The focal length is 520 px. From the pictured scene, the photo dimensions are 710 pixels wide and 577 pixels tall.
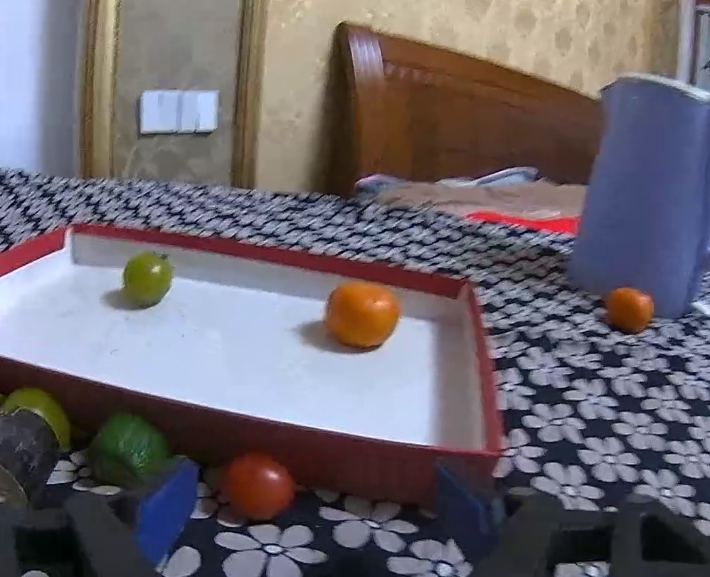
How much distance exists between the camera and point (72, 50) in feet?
3.137

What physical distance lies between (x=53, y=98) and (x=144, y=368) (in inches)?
39.14

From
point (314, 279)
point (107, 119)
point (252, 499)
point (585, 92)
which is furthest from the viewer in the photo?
point (585, 92)

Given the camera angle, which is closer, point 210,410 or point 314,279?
point 210,410

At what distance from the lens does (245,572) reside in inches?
6.13

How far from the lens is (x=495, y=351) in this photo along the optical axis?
1.103 feet

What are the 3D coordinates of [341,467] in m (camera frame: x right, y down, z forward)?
(-0.005, 0.069, 0.197)

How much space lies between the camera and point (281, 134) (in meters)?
1.290

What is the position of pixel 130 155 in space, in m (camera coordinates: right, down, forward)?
(-0.475, -0.295, 1.045)

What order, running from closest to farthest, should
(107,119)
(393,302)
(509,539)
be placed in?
(509,539), (393,302), (107,119)

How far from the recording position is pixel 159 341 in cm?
30.0

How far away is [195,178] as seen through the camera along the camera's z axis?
1155 millimetres

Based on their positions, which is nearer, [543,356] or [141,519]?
[141,519]

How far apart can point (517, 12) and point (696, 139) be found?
1.514 metres

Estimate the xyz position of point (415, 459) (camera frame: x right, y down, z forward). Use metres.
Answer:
(0.023, 0.064, 0.192)

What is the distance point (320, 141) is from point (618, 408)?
3.925ft

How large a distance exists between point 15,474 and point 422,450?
0.149m

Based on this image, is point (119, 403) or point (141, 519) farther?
point (119, 403)

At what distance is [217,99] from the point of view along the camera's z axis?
3.686ft

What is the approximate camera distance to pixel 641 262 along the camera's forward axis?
0.467 m

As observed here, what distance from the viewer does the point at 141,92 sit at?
1.012m

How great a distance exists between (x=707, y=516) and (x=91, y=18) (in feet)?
3.868

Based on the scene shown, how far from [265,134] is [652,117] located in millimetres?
989
